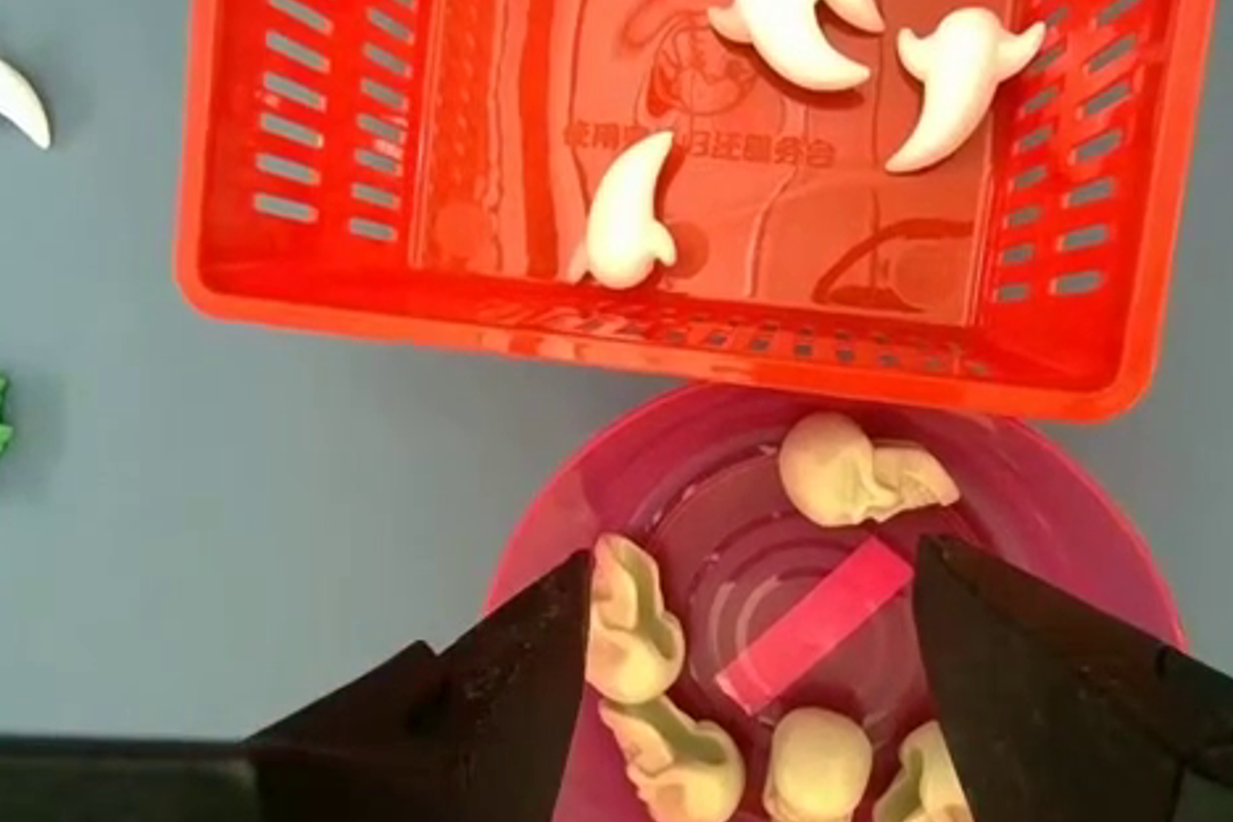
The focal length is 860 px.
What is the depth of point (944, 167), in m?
0.169
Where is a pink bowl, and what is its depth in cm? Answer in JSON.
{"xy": [673, 483], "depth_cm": 18.3}
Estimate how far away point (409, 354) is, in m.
0.195
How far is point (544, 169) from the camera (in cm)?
18.4
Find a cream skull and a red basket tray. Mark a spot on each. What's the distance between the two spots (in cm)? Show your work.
Cream skull: at (823, 749), depth ≈ 17.1 cm
Red basket tray: at (430, 80), depth ≈ 18.6 cm
Difference in the image plane ≈ 16.3 cm
Depth difference = 18.6 − 17.1 = 1.5 cm
Total distance = √(difference in the image plane² + depth difference²) = √(16.3² + 1.5²) = 16.4 cm
